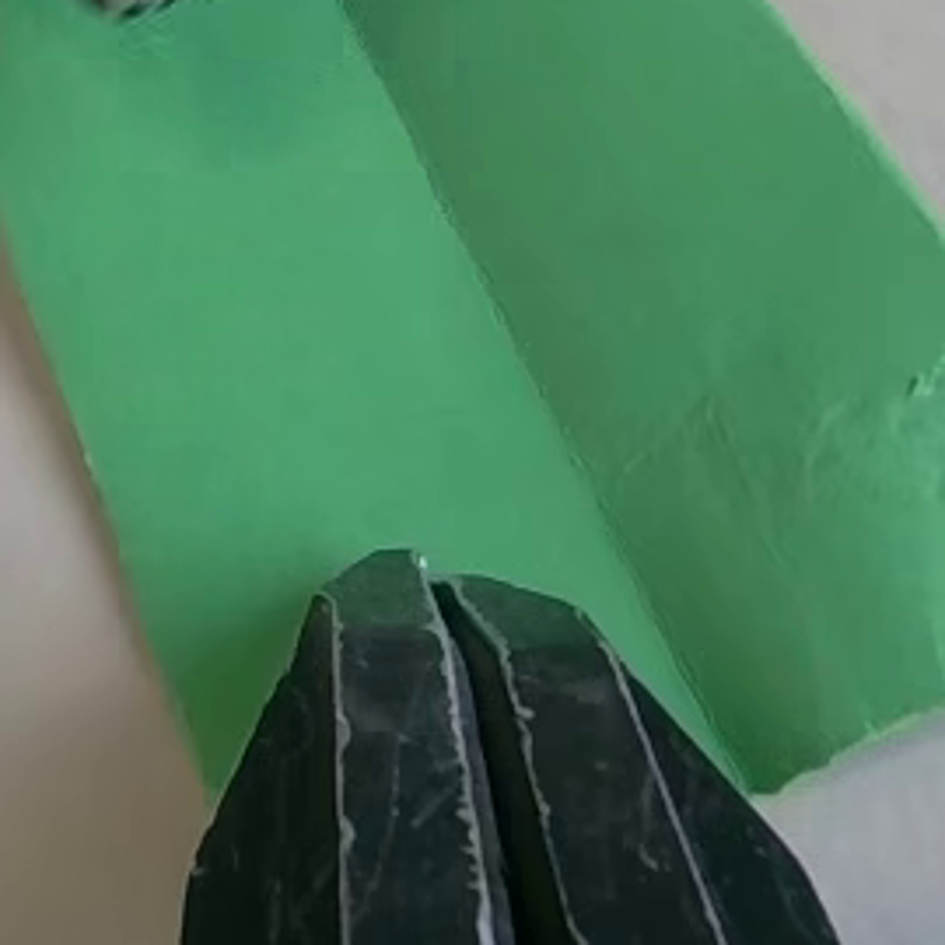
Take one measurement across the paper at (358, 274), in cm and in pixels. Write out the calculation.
Physical span ≈ 7.9 cm
Opposite edges: (60, 383), (839, 99)
Apparent span = √((839 − 60)² + (383 − 99)²) = 829 px
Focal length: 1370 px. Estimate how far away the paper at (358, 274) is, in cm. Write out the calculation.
Distance from the camera = focal length × physical span ÷ apparent span = 1370 × 7.9 ÷ 829 = 13.1 cm
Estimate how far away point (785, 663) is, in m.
0.11
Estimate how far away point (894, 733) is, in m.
0.10
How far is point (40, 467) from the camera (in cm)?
11.5
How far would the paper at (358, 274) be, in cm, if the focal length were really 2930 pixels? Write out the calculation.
Distance from the camera = focal length × physical span ÷ apparent span = 2930 × 7.9 ÷ 829 = 27.9 cm
